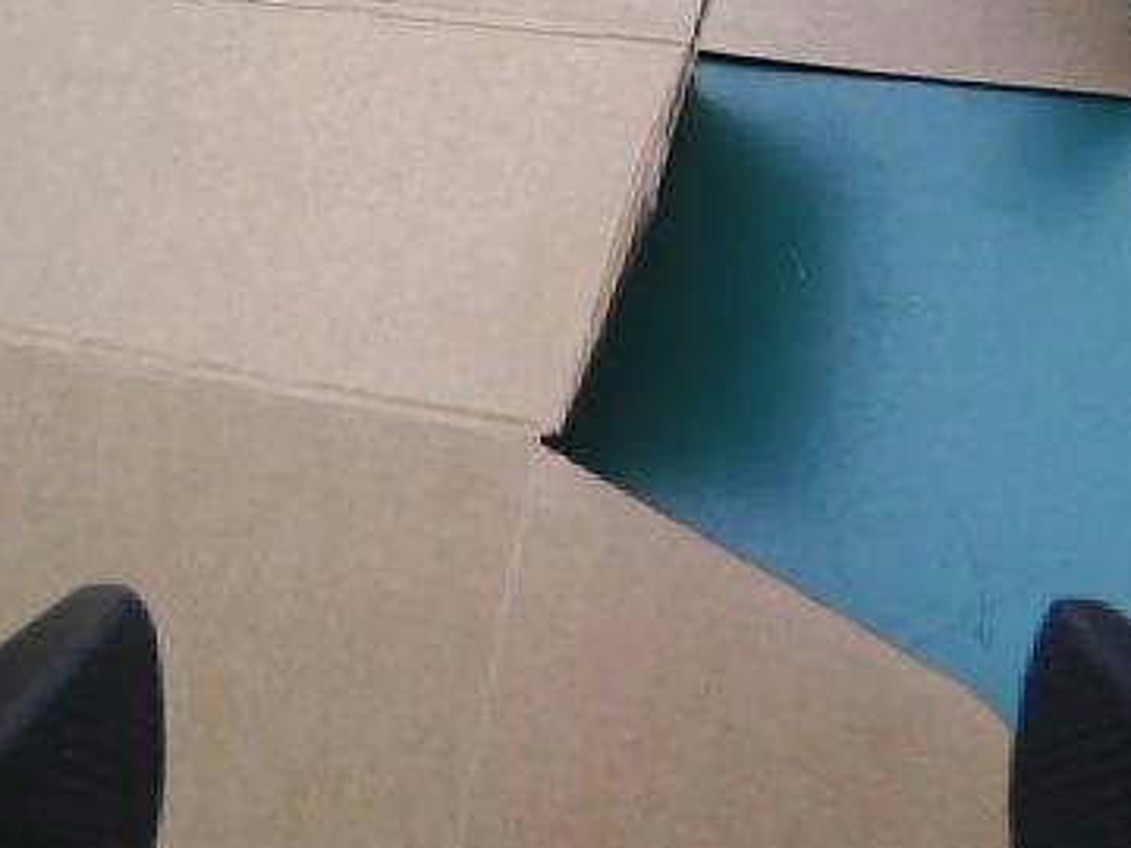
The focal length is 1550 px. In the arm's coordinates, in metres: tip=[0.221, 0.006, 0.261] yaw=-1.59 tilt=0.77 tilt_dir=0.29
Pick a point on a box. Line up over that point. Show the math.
Box: at (202, 215)
Where the gripper would land: (846, 815)
Error right in the picture ≈ -0.142 m
Error up in the picture ≈ 0.131 m
Picture right, in the arm's axes = (cos(yaw), sin(yaw)) = (cos(-1.59), sin(-1.59)) = (-0.019, -1.000)
Picture up, in the arm's axes = (-sin(yaw), cos(yaw)) = (1.000, -0.019)
Move = error right · picture right + error up · picture up = -0.142 · (-0.019, -1.000) + 0.131 · (1.000, -0.019) = (0.134, 0.140) m
New position = tip + move = (0.221, 0.006) + (0.134, 0.140) = (0.355, 0.146) m
Length of the move = √(0.134² + 0.140²) = 0.194 m
Lined up to begin with (within 0.02 m)? 0.194 ≥ 0.02, so no
